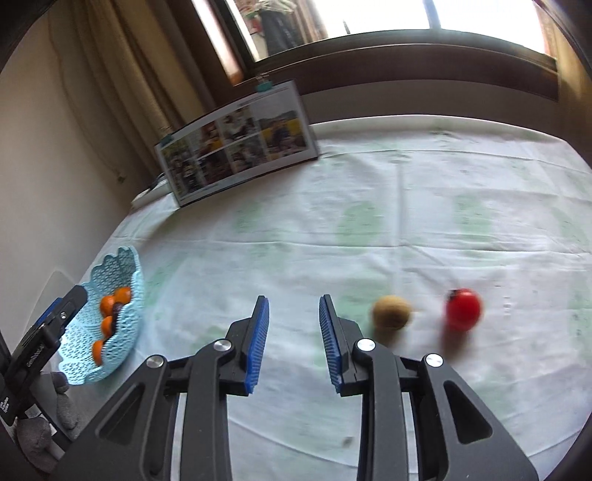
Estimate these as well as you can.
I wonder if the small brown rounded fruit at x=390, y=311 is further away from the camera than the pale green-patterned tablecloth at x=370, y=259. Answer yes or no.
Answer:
no
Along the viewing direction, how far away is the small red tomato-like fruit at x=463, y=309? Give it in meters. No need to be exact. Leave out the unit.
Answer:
0.11
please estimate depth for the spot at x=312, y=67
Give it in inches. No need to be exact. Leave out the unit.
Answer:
21
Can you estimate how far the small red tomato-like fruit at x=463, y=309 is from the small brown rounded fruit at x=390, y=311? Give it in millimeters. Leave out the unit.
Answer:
51
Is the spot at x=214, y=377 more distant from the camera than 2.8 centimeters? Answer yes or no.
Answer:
yes
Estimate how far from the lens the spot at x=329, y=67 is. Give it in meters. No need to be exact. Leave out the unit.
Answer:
0.53
